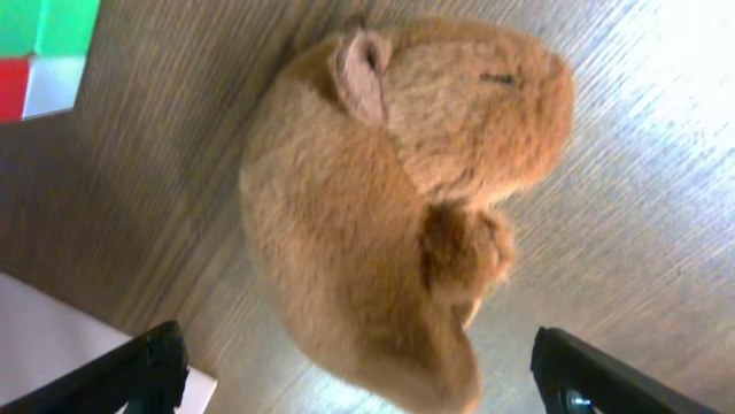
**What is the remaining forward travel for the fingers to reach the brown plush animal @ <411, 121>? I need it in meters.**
~0.015 meters

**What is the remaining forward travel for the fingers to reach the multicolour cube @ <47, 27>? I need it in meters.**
~0.065 meters

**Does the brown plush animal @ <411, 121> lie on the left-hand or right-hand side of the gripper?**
right

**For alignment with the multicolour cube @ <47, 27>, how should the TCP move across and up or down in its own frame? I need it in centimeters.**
left 10.6 centimeters, then up 7.4 centimeters

